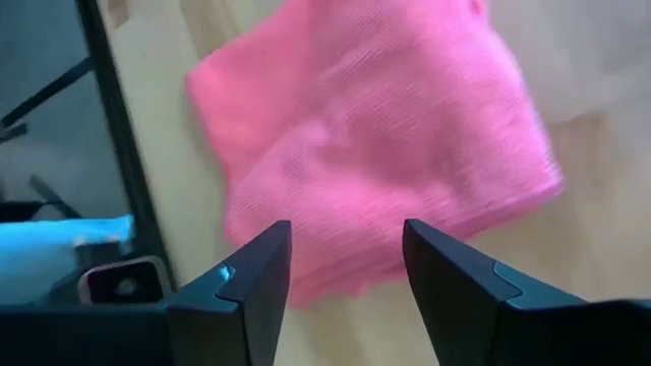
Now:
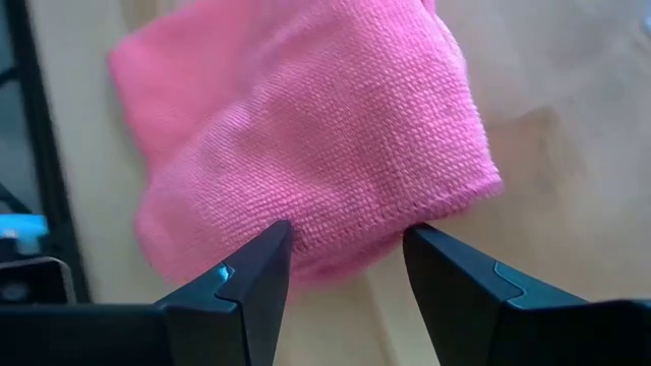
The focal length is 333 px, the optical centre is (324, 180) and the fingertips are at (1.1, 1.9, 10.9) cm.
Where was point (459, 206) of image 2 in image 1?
[527, 208]
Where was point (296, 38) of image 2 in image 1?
[367, 61]
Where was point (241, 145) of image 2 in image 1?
[322, 156]
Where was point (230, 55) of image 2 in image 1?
[298, 75]
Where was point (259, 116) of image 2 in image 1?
[337, 130]
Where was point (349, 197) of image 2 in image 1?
[425, 202]
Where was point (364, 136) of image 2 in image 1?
[438, 148]
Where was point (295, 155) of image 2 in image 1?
[375, 164]
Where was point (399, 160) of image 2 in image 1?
[471, 168]
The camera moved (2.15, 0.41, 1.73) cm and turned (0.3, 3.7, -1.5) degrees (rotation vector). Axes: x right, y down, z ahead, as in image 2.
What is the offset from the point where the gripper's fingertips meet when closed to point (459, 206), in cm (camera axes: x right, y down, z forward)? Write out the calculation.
Same point in image 1: (527, 208)
Lens distortion: small
With the camera's turn undone = (527, 208) rotated by (-0.3, -3.7, 1.5) degrees = (498, 214)
Parallax in x = 498 − 459 = 39 px
Pixels from centre = 498 − 324 = 174 px
Depth = (focal length × move right − pixels from centre × move ahead) / parallax = (333 × 2.15 − 174 × 1.73) / 39 = (715.95 − 301.02) / 39 = 414.93 / 39 = 10.6 cm
Right of the camera = (x − centre x) × depth / focal length = (459 − 324) × 10.6 / 333 = 4.3 cm
Down from the camera = (y − centre y) × depth / focal length = (206 − 180) × 10.6 / 333 = 0.8 cm
Offset = (right, down, depth) − fingertips = (4.3, 0.8, 10.6) − (1.1, 1.9, 10.9) = (3.2, -1.1, -0.3) cm
Between the fingers? maybe
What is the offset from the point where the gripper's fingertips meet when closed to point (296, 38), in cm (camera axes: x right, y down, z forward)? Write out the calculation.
Same point in image 1: (367, 61)
Lens distortion: small
With the camera's turn undone = (367, 61) rotated by (-0.3, -3.7, 1.5) degrees = (348, 65)
Parallax in x = 348 − 296 = 52 px
Pixels from centre = 348 − 324 = 24 px
Depth = (focal length × move right − pixels from centre × move ahead) / parallax = (333 × 2.15 − 24 × 1.73) / 52 = (715.95 − 41.52) / 52 = 674.43 / 52 = 13.0 cm
Right of the camera = (x − centre x) × depth / focal length = (296 − 324) × 13.0 / 333 = -1.1 cm
Down from the camera = (y − centre y) × depth / focal length = (38 − 180) × 13.0 / 333 = -5.5 cm
Offset = (right, down, depth) − fingertips = (-1.1, -5.5, 13.0) − (1.1, 1.9, 10.9) = (-2.2, -7.4, 2.1) cm
Between the fingers? no
